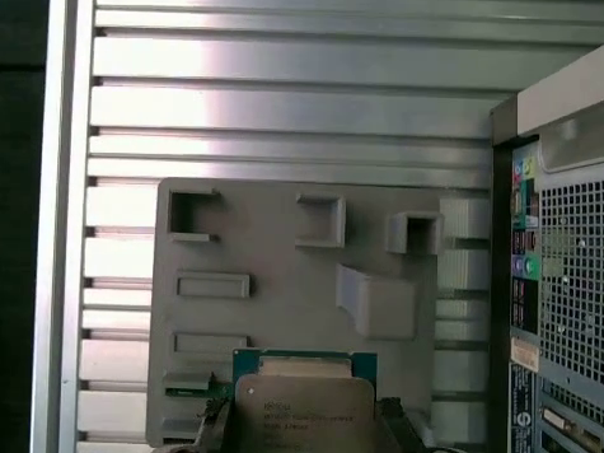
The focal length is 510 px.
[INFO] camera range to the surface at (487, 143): 16 in.
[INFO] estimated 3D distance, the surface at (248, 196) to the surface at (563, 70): 9 in.
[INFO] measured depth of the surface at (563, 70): 12 in.
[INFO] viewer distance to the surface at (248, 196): 15 in.
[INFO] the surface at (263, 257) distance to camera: 15 in.
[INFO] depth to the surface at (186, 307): 15 in.
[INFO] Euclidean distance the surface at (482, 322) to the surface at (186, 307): 9 in.
